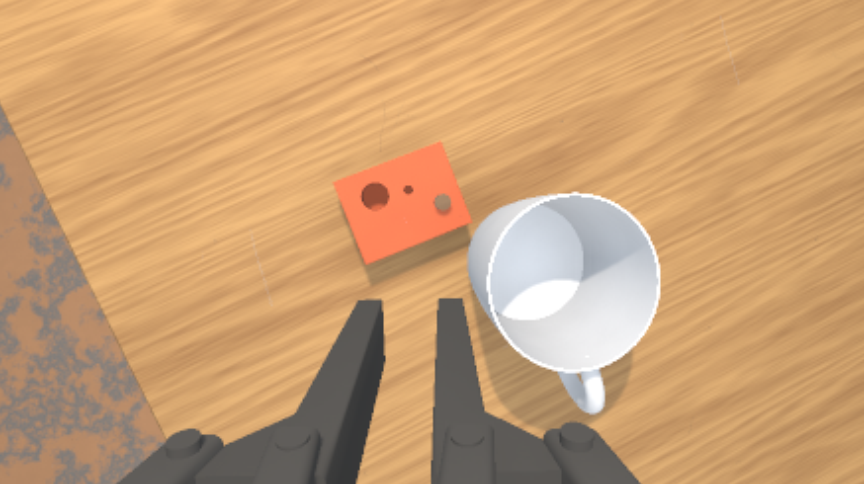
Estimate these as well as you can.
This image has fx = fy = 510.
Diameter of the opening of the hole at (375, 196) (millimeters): 16
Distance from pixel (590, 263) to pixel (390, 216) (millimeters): 133
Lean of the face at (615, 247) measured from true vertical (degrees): 2
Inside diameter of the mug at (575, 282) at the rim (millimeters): 84
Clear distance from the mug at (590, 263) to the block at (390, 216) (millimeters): 7
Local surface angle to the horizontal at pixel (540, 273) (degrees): 0
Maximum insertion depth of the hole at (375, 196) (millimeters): 24
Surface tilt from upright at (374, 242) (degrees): 90
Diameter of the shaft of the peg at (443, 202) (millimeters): 10
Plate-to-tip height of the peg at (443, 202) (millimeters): 6
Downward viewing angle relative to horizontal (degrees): 84
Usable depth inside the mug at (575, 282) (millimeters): 88
